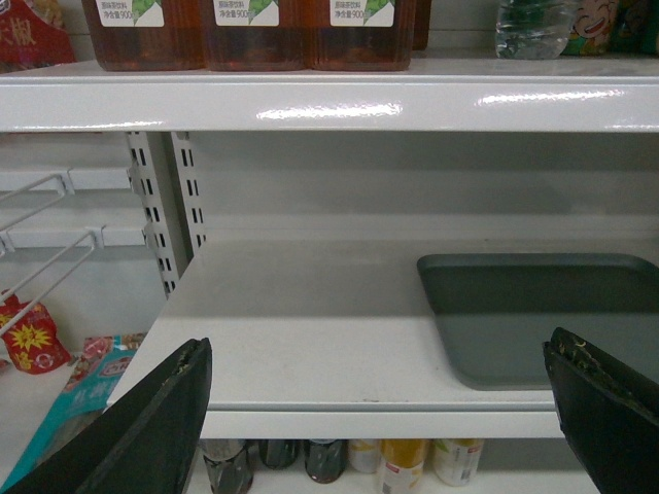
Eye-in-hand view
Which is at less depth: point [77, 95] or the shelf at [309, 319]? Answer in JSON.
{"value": "point [77, 95]"}
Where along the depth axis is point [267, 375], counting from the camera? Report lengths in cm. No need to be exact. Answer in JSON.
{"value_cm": 43}
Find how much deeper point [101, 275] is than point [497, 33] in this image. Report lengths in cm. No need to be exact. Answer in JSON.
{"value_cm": 30}
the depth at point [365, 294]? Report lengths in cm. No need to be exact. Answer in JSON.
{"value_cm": 56}
